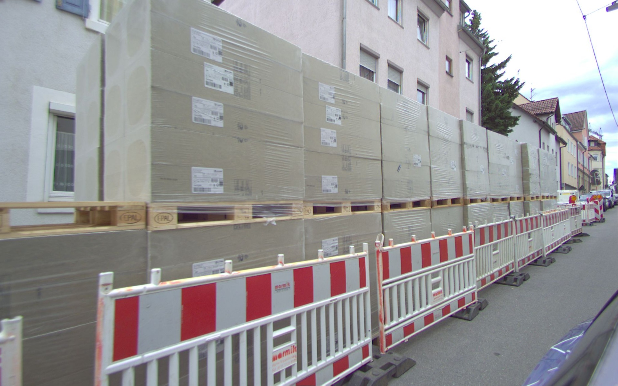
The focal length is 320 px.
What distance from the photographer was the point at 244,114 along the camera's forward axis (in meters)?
2.17

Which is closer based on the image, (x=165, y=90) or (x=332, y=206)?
(x=165, y=90)

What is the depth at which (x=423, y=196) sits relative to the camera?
4162 millimetres

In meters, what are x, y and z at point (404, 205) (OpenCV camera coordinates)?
(1.21, 0.19, 3.88)

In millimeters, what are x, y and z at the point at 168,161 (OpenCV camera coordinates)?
(-762, -150, 1790)

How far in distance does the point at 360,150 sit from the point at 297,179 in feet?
3.16

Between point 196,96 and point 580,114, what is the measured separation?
218ft

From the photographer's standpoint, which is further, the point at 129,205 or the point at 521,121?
the point at 521,121

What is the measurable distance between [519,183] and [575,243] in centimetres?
405

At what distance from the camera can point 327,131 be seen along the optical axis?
285 centimetres

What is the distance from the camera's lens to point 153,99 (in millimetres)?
1724

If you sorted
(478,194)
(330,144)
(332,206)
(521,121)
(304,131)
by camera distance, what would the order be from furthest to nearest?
1. (521,121)
2. (478,194)
3. (332,206)
4. (330,144)
5. (304,131)

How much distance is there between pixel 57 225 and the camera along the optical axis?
1783 mm

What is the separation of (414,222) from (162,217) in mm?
2890

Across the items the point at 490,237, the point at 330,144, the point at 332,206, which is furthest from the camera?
the point at 490,237

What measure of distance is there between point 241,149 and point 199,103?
39 cm

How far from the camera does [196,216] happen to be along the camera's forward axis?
237 centimetres

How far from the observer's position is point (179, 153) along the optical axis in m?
1.83

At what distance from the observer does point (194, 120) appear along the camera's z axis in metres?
1.90

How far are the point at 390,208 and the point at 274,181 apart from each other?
7.34 ft

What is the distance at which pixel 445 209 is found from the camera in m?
4.59

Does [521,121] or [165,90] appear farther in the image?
[521,121]

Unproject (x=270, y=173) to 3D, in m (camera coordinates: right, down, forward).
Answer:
(-0.25, -0.11, 2.34)
